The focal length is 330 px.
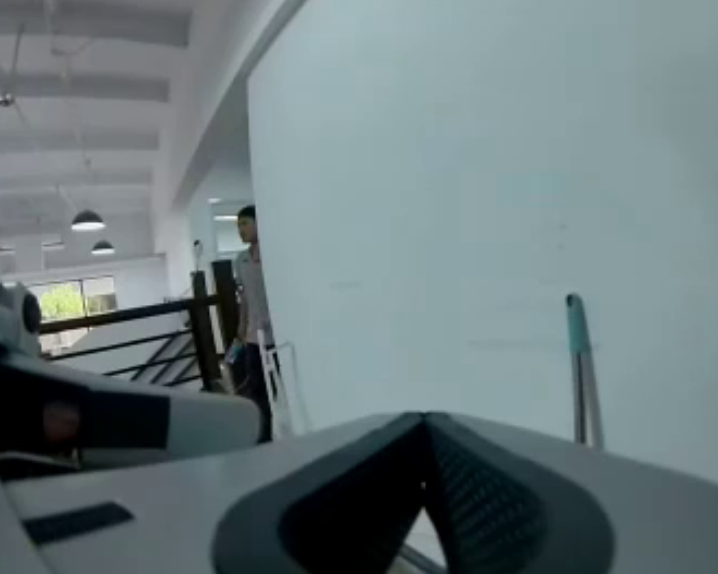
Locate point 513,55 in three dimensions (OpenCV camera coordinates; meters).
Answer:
(0.254, -0.398, 0.439)

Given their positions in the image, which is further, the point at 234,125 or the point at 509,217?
the point at 234,125

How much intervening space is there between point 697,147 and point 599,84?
0.17 m

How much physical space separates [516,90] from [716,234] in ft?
1.27

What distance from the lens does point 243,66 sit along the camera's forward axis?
1.36m

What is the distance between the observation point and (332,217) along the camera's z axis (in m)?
0.96

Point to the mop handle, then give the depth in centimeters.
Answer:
(579, 369), 43.4 centimeters

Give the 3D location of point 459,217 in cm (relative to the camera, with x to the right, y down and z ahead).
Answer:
(19.1, -13.3, 60.1)

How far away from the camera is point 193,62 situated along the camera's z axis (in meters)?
2.39

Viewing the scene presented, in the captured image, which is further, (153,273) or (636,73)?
(153,273)

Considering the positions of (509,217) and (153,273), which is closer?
(509,217)

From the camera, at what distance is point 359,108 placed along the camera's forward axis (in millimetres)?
792

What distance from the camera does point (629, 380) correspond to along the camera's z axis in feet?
1.27

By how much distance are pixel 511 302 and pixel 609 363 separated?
0.19 meters

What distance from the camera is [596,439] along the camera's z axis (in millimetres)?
441

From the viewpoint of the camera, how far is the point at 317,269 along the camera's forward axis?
1.07 metres

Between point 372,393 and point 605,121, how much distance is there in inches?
33.65

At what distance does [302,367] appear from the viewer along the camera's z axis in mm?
1281
